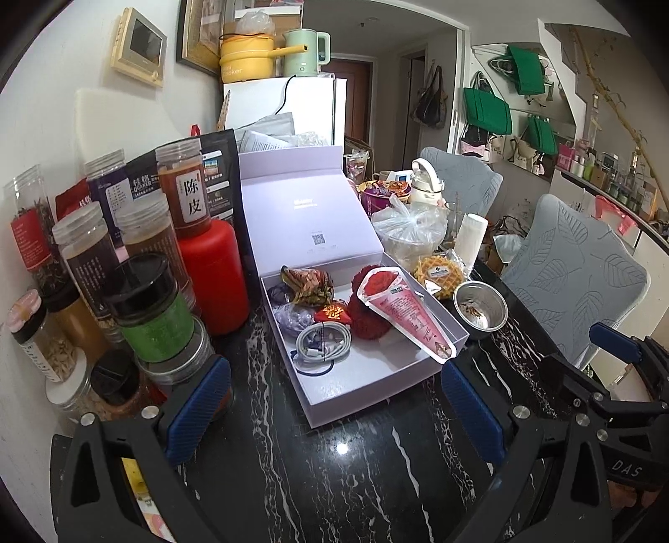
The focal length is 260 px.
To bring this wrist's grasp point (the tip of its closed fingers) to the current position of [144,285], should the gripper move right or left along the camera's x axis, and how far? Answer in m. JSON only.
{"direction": "left", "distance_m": 0.140}

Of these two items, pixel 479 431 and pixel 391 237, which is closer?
pixel 479 431

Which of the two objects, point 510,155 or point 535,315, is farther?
point 510,155

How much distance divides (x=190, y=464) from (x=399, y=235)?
46.3 cm

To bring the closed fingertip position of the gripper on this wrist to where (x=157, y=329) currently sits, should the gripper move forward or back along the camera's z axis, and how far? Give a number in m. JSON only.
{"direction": "forward", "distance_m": 0.038}

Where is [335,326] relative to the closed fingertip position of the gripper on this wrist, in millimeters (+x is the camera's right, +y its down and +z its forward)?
(3, 23, 209)

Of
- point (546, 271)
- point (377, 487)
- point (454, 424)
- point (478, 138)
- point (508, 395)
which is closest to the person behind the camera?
point (377, 487)

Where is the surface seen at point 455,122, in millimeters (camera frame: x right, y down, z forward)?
(957, -1252, 1547)

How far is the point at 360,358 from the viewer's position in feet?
1.09

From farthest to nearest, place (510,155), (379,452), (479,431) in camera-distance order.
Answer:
1. (510,155)
2. (379,452)
3. (479,431)

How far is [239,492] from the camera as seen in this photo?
0.605 feet

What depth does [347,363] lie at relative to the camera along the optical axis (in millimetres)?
327

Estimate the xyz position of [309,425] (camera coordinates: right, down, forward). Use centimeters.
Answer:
(-2.7, 16.2, 25.8)

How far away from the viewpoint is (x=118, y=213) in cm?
17.3

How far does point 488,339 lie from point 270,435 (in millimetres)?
354

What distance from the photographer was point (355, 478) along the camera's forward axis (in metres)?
0.21

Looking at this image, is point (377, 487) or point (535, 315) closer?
point (377, 487)

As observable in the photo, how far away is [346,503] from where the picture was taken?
18.5 centimetres

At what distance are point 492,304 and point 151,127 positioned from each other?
0.78 meters

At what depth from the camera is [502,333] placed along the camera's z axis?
369 mm

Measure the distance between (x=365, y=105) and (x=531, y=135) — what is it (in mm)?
2531

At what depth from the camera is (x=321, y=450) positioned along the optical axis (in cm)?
23.4

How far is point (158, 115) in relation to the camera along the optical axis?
1.343 ft

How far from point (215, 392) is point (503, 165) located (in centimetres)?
266.0

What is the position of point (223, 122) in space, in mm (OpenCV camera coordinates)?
(-287, -420, 531)

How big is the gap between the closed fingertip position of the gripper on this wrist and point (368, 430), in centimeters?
18.7

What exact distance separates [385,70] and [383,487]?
396.5 cm
